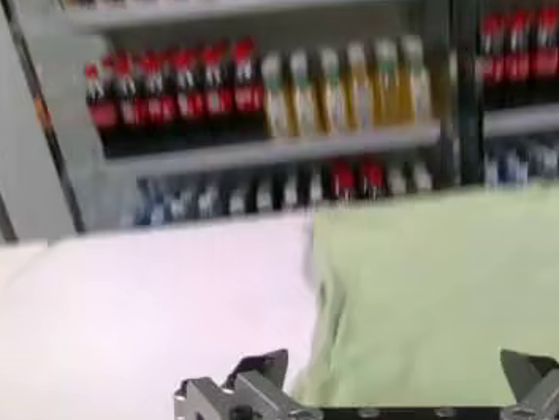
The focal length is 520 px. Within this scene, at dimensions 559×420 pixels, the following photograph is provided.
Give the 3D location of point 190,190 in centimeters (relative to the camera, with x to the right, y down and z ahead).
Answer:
(-22.5, -4.8, 142.5)

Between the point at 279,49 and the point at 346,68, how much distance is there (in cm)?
17.3

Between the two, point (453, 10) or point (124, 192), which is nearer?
point (453, 10)

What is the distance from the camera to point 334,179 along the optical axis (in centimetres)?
135.2

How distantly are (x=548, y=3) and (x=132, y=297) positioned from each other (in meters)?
1.219

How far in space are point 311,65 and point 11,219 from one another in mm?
1518

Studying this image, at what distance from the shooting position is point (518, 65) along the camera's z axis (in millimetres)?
1190

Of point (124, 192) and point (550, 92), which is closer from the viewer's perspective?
point (550, 92)

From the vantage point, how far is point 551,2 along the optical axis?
47.46 inches

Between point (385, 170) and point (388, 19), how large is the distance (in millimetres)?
369

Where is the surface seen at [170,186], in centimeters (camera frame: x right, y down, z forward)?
(-28.1, -6.1, 144.8)

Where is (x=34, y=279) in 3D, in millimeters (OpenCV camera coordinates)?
(-230, 67, 536)

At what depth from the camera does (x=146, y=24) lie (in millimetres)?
1327

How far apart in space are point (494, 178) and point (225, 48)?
74.1cm

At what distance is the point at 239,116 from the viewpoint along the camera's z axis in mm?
1318

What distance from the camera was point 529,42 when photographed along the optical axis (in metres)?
1.185

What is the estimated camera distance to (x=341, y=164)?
1382 mm

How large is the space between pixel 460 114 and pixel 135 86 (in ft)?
2.535

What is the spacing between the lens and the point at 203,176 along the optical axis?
143.7 cm

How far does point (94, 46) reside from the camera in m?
1.360
